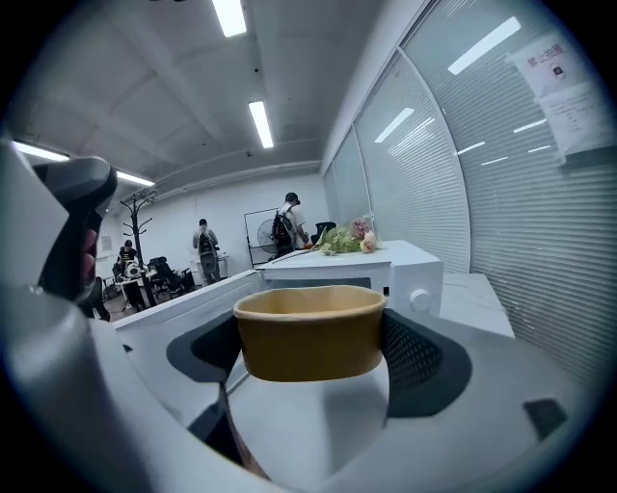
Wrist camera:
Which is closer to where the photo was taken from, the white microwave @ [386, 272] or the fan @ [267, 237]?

the white microwave

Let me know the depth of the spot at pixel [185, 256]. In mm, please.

4142 mm

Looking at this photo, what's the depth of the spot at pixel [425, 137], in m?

0.738 m

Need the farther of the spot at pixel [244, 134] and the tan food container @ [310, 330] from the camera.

the spot at pixel [244, 134]

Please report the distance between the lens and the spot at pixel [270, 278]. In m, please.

0.397 m

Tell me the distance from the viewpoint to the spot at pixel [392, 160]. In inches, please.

46.1 in

